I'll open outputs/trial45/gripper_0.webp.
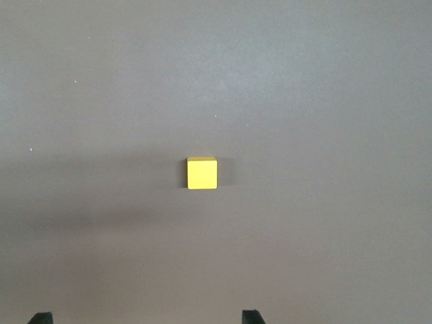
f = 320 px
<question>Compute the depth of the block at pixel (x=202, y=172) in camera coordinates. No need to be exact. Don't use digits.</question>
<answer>Five hundred fifty-four millimetres.</answer>
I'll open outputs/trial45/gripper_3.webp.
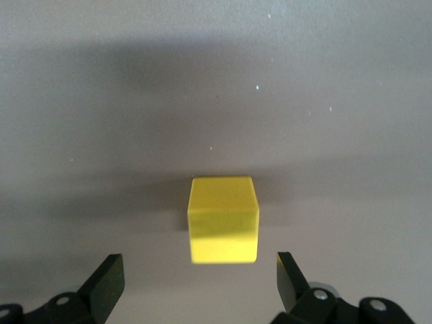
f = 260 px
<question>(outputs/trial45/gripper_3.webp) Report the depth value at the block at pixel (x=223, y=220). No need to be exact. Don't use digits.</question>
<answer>One hundred eighty-four millimetres.</answer>
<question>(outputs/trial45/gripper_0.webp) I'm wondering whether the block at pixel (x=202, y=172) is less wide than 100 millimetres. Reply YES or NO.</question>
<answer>YES.</answer>
